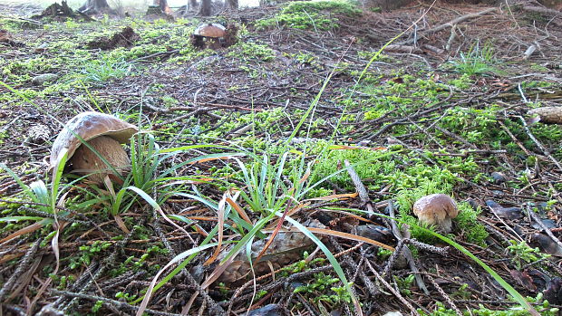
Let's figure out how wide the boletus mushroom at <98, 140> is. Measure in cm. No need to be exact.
12 cm
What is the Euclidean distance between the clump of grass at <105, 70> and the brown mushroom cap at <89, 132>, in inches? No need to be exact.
30 in
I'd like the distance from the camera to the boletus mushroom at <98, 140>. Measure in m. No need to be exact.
0.53 m
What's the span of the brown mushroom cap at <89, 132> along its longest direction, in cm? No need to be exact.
11 cm
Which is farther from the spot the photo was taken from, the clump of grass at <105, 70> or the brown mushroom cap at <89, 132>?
the clump of grass
